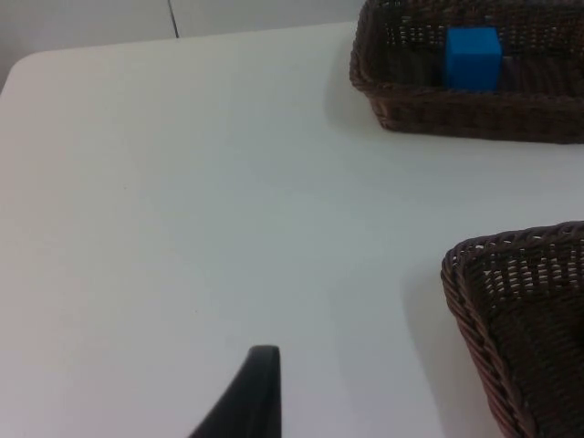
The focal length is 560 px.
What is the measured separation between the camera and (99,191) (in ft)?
1.859

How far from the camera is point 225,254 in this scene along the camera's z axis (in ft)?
1.662

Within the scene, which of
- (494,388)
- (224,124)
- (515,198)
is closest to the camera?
(494,388)

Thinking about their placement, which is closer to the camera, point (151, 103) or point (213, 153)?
point (213, 153)

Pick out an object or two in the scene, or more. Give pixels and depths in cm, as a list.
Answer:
- blue cube (474, 56): 57.3 cm

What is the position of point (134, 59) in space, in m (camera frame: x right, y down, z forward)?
(-0.206, -0.217, 0.720)

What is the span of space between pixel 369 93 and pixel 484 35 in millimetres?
152

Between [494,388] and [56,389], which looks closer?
[494,388]

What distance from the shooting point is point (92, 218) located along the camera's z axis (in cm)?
54.3

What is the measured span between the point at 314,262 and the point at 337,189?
9.3 cm

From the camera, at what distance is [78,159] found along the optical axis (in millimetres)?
599

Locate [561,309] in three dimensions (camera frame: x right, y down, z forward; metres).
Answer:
(0.208, 0.063, 0.441)

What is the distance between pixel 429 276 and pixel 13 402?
343mm

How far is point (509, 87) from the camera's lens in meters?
0.622

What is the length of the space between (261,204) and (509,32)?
1.180 feet

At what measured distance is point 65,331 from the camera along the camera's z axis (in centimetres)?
46.1

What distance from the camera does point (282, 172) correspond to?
572mm

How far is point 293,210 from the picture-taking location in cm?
53.8
